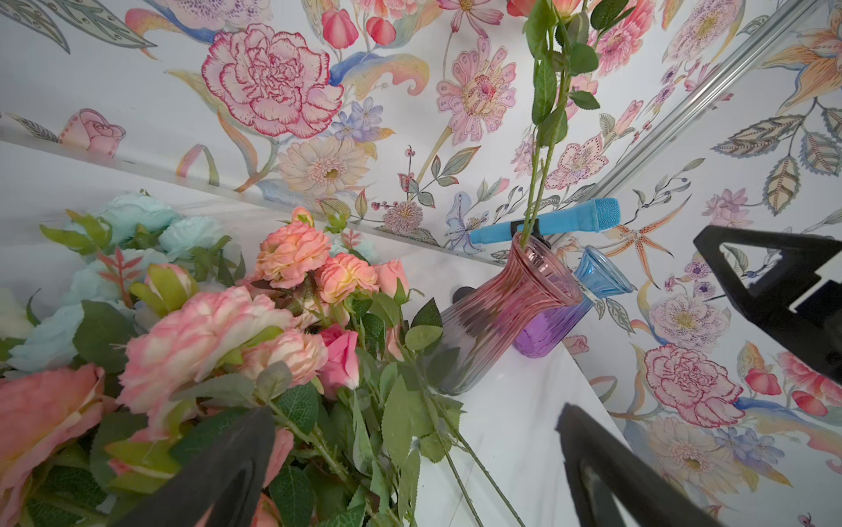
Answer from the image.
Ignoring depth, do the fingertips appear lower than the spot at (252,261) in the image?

Yes

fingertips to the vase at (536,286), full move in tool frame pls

Right by 12.3 centimeters, down by 7.5 centimeters and forward by 19.7 centimeters

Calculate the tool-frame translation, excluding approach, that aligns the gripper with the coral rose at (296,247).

Left by 10.9 centimeters and down by 2.6 centimeters

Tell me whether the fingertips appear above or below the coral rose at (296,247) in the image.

Below

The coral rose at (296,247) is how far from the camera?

26.8 centimeters

